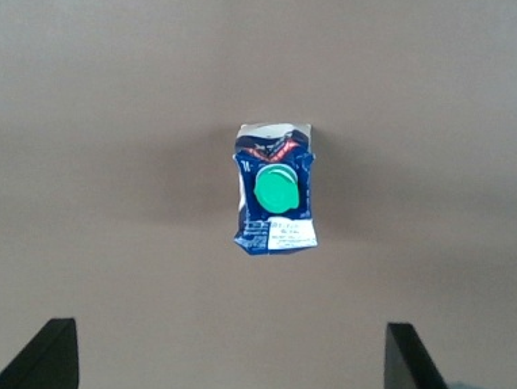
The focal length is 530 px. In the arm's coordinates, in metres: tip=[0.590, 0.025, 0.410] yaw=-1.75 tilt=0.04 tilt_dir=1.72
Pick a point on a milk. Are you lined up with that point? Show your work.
Milk: pixel (276, 190)
Where the gripper would land: (265, 184)
Error right in the picture: about 0.009 m
Error up in the picture: about -0.004 m
Picture right, in the arm's axes = (cos(yaw), sin(yaw)) = (cos(-1.75), sin(-1.75)) = (-0.178, -0.984)
Picture up, in the arm's axes = (-sin(yaw), cos(yaw)) = (0.984, -0.178)
Move = error right * picture right + error up * picture up = 0.009 * (-0.178, -0.984) + (-0.004) * (0.984, -0.178) = (-0.006, -0.008) m
Target = tip + move = (0.590, 0.025) + (-0.006, -0.008) = (0.584, 0.017) m
Distance to move = sqrt((-0.006)^2 + (-0.008)^2) = 0.010 m
Lined up (within 0.02 m)? 0.010 < 0.02, so yes
